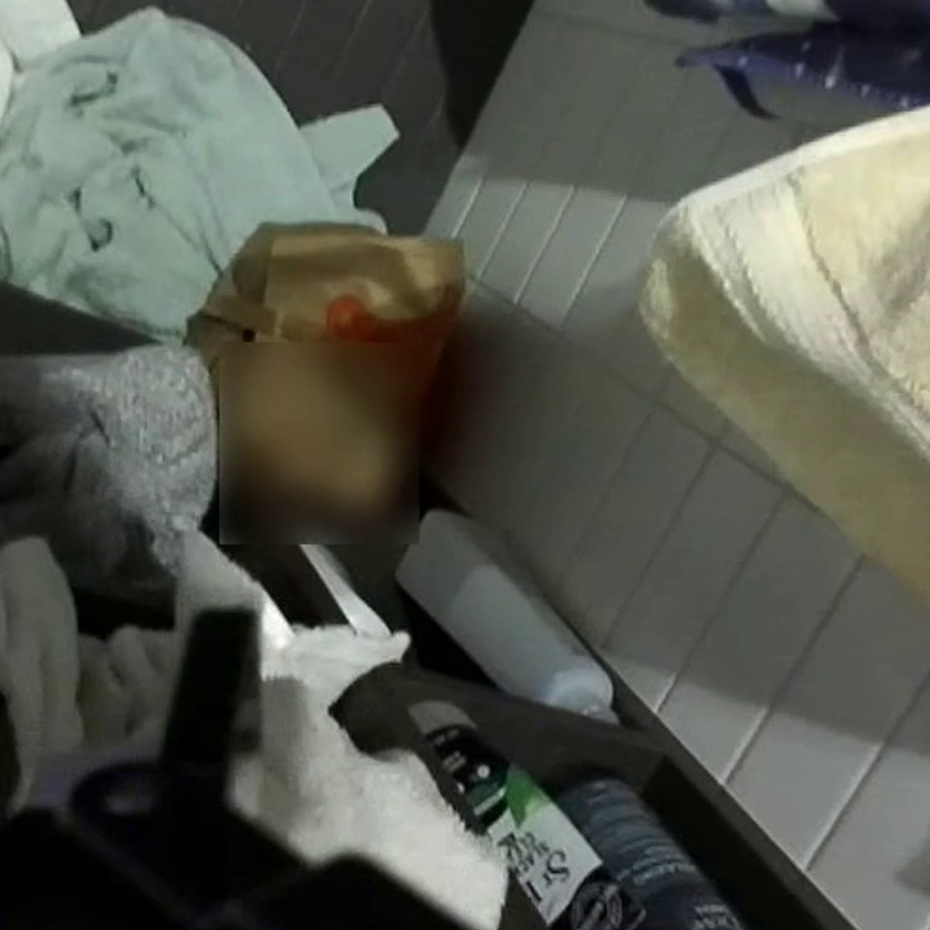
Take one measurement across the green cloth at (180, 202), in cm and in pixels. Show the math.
True size ≈ 24.6 cm
Edges: (132, 326), (240, 50)
Size in the image = √((240 - 132)² + (326 - 50)²) = 296 px
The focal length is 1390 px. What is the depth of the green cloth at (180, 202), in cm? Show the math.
Depth = focal length · true size / size in the image = 1390 · 24.6 / 296 = 115.5 cm
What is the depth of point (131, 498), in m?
0.77
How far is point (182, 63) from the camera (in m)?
1.12
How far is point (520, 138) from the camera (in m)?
1.16
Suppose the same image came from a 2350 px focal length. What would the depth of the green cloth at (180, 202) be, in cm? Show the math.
Depth = focal length · true size / size in the image = 2350 · 24.6 / 296 = 195.3 cm
